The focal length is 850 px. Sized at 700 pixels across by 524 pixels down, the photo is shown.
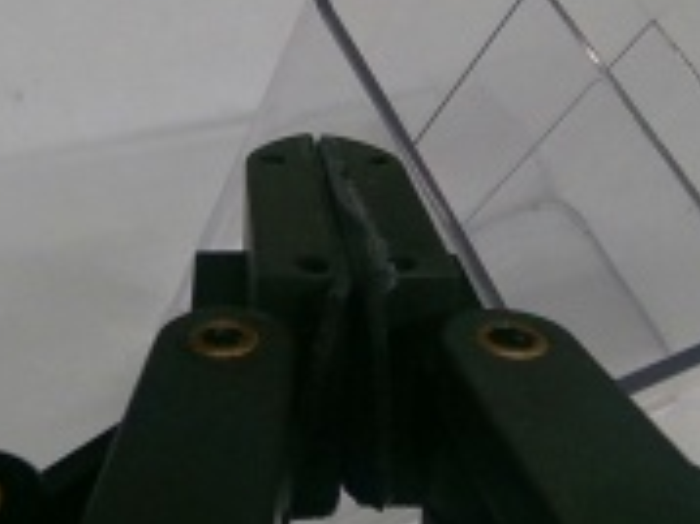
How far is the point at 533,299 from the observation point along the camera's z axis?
0.226m

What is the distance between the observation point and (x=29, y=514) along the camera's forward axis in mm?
58

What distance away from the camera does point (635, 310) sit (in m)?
0.237

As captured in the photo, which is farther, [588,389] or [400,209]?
[400,209]

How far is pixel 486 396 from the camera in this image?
70 millimetres

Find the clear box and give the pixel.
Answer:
(678,127)

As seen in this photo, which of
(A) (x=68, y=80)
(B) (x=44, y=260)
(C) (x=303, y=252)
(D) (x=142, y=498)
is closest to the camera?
(D) (x=142, y=498)

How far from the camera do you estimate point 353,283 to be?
0.291ft

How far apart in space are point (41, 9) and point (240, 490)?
0.191 metres

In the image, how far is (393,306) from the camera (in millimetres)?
84

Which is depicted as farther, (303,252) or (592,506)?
(303,252)

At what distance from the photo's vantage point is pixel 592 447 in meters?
0.065

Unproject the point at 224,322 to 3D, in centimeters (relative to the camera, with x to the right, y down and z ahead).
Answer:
(-1.1, 0.5, 7.7)

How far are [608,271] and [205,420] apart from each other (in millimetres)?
193

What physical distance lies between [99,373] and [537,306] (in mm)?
112

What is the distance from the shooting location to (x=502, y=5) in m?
0.133

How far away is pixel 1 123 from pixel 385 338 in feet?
0.477

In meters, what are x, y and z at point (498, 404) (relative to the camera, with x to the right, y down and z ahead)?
(0.011, 0.011, 0.069)
